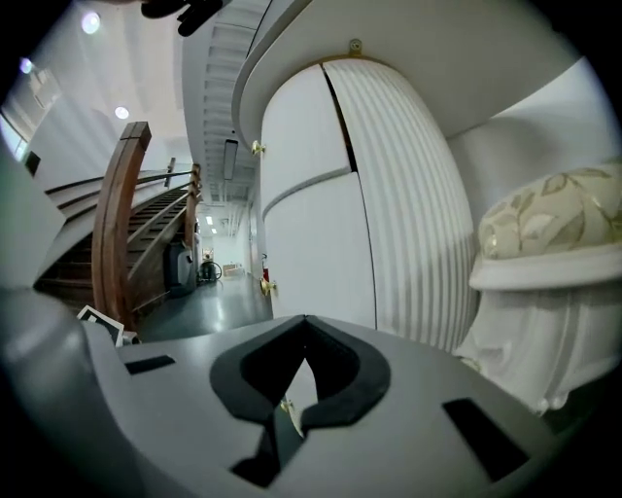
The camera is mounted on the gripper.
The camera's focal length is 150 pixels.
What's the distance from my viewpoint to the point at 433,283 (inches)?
4.1 in
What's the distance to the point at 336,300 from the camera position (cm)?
13.3 cm
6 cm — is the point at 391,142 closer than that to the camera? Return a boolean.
false
